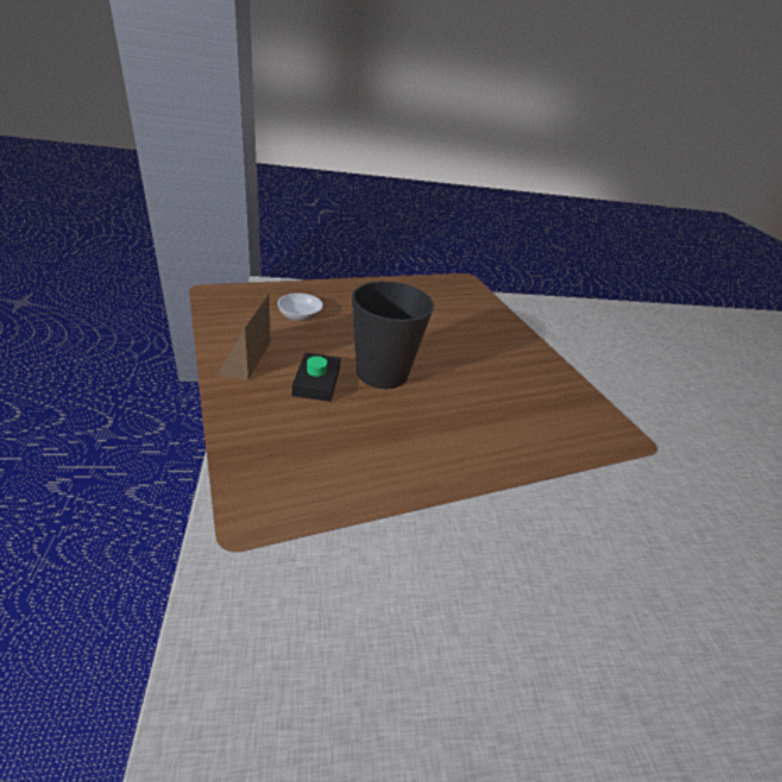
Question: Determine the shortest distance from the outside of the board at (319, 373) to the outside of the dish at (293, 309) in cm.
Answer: 8.3

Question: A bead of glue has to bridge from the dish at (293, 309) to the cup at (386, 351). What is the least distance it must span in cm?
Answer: 9.6

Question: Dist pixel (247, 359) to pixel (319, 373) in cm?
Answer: 7.3

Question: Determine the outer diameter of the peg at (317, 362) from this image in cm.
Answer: 2.0

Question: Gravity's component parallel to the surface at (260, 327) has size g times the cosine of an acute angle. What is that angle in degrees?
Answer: 0

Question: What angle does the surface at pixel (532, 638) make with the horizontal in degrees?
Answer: 0

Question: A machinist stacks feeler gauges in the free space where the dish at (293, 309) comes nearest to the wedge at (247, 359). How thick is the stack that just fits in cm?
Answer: 4.9

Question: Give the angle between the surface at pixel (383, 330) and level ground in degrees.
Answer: 82

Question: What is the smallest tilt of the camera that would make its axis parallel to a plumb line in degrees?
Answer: 52

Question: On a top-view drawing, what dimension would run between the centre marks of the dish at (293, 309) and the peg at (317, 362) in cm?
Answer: 14.6

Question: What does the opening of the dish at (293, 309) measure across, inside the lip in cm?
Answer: 5.4

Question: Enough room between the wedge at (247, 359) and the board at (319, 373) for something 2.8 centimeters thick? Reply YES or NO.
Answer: YES

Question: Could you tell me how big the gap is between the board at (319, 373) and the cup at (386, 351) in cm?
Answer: 1.6

